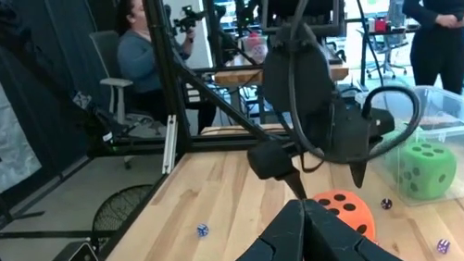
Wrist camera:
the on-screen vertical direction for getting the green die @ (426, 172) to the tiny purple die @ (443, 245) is down
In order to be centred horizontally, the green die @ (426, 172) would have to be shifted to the left.
